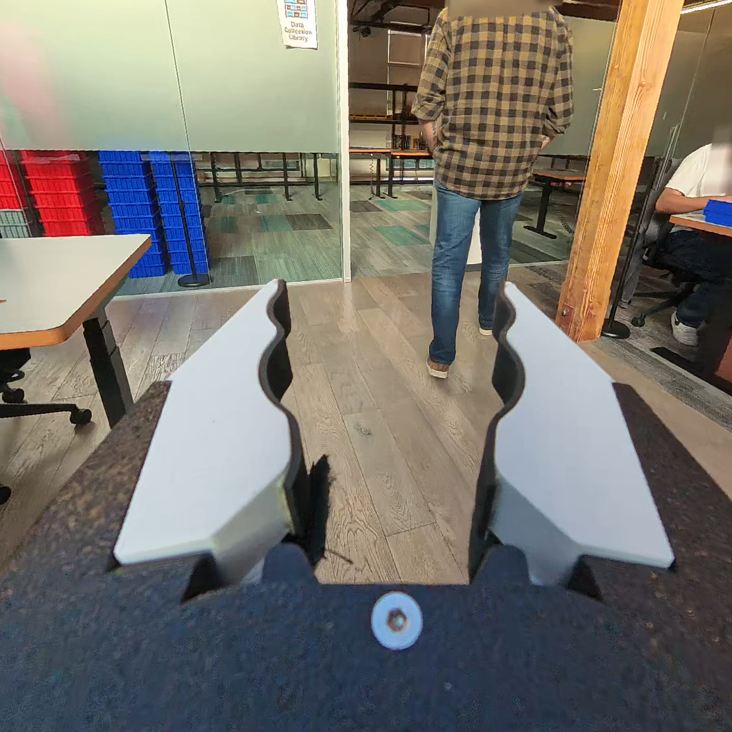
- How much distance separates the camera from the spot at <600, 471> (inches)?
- approx. 2.8 inches
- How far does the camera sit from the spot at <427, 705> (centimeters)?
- approx. 4.7 centimeters
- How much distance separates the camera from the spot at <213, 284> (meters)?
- approx. 3.222 meters
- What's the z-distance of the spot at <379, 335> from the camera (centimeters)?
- approx. 246.6 centimeters
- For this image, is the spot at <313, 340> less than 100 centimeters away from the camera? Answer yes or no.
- no
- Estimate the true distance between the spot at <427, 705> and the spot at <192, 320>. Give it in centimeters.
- approx. 283.4 centimeters
